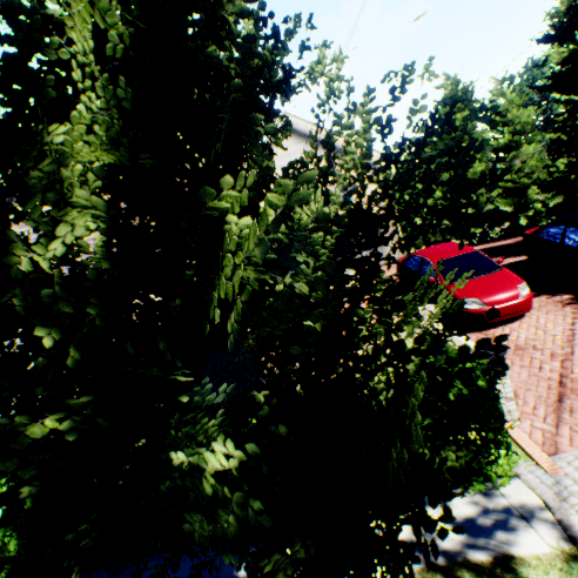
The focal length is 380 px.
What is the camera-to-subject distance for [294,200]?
4.22 feet

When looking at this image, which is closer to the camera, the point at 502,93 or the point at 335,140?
the point at 335,140

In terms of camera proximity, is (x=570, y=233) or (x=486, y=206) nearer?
(x=570, y=233)

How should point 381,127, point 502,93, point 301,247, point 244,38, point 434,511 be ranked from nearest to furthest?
point 301,247 < point 244,38 < point 381,127 < point 434,511 < point 502,93

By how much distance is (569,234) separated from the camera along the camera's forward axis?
37.3 ft

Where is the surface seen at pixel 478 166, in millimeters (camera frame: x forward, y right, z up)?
(27031, 12739, 8245)

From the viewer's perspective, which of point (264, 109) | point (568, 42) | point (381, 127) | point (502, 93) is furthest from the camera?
point (502, 93)

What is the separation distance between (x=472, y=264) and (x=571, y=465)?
6.50 m

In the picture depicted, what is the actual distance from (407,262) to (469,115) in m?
11.2

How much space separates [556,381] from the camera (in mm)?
7375

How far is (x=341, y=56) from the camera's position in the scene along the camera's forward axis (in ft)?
8.45

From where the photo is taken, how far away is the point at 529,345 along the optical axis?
878cm

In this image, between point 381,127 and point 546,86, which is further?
point 546,86

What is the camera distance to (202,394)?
1.50m

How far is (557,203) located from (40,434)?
22187 mm

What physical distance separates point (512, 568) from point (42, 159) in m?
5.52

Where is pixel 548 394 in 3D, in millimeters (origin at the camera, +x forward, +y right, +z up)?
(7083, 4658, -1930)

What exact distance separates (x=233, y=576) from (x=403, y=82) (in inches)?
227

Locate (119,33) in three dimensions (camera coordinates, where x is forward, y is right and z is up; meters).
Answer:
(1.47, -0.67, 0.99)

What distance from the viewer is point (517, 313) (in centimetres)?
978

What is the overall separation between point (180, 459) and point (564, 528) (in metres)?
4.84

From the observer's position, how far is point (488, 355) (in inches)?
57.2

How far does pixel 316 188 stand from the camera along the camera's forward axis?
2649 mm
